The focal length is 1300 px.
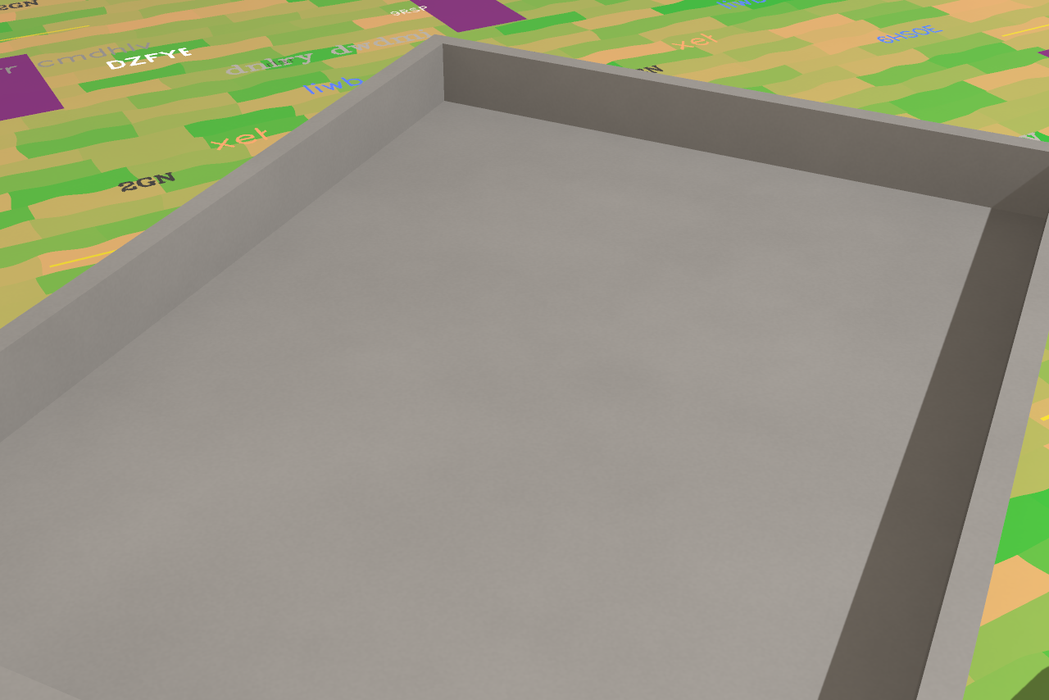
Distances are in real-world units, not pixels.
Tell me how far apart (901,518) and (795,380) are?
0.045 m

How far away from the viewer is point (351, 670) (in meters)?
0.204

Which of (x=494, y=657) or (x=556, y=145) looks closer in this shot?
(x=494, y=657)

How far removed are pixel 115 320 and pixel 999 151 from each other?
0.217 meters

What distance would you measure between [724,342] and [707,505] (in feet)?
0.180

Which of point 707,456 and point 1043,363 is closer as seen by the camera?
point 707,456

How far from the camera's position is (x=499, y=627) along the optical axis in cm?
21.2

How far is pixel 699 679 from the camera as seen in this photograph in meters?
0.203

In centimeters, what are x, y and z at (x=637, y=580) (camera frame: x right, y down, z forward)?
(1.9, 3.9, 22.1)

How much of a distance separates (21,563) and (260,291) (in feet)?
0.308

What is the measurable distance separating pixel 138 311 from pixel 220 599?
88mm

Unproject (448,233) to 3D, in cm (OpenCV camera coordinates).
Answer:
(-1.9, -2.9, 32.2)

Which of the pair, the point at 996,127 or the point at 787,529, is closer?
the point at 787,529

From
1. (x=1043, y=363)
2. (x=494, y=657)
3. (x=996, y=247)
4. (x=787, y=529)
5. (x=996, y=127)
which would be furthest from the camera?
(x=996, y=127)

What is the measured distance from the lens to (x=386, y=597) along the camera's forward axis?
0.713ft

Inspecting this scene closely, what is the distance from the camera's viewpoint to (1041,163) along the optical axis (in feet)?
1.063

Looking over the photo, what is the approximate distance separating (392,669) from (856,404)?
0.113 metres

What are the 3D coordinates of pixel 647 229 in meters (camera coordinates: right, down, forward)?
(0.031, -0.030, 0.324)

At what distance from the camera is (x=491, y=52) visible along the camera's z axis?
14.76 inches

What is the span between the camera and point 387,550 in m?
0.227

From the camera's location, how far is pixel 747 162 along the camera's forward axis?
0.356 meters

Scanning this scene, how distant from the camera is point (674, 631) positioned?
0.693 ft

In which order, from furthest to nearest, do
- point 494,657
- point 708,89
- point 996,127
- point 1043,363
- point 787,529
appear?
point 996,127 > point 708,89 > point 1043,363 > point 787,529 > point 494,657
